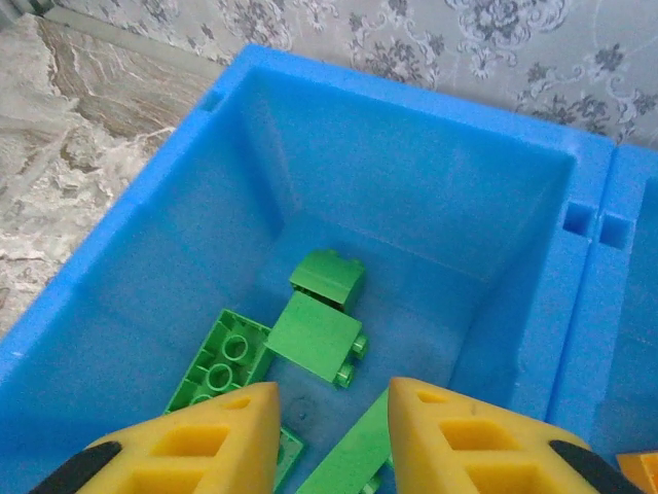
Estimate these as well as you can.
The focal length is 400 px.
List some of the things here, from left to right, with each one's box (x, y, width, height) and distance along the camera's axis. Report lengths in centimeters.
1. blue plastic bin: [0, 46, 614, 447]; 18.7 cm
2. green toy brick: [166, 310, 107, 103]; 20.6 cm
3. green toy brick: [265, 291, 102, 96]; 19.2 cm
4. green toy brick: [290, 250, 75, 62]; 20.8 cm
5. green toy brick: [297, 389, 94, 105]; 16.5 cm
6. blue plastic bin: [548, 146, 110, 316]; 13.0 cm

